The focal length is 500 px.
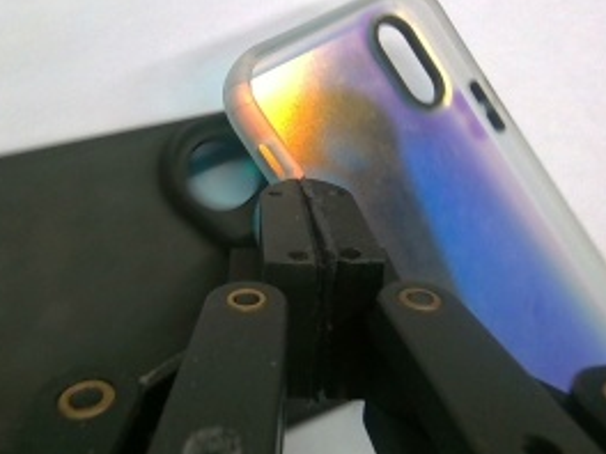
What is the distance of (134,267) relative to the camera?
0.106 metres

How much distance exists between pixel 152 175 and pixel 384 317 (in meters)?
0.070

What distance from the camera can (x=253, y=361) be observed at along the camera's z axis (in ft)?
0.200

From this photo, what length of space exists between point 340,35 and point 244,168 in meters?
0.053

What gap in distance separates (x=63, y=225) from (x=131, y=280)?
0.093 ft

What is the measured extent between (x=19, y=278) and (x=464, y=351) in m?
0.094

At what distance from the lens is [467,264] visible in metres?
0.138

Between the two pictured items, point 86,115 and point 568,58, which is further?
point 568,58

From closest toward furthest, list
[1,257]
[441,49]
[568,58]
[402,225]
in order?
[1,257]
[402,225]
[441,49]
[568,58]

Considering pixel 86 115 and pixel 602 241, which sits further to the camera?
pixel 602 241

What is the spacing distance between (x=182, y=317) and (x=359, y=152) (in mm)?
64

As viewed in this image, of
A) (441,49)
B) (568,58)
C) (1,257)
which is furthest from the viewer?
(568,58)

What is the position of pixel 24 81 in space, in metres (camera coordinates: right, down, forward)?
(-0.071, -0.037, 0.119)

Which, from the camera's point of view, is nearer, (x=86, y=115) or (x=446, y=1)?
(x=86, y=115)

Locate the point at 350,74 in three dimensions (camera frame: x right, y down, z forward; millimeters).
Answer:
(13, -44, 144)

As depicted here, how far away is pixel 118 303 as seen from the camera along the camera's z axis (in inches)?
4.02

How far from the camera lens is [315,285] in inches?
3.12

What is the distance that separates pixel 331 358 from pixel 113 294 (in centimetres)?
4.9

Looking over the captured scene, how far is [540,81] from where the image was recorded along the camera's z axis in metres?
0.183

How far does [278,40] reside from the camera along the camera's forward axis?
14.6 cm

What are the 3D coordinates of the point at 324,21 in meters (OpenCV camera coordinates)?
(0.006, -0.063, 0.152)

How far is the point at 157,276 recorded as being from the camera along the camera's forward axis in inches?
4.23

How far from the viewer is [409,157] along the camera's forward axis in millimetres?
142
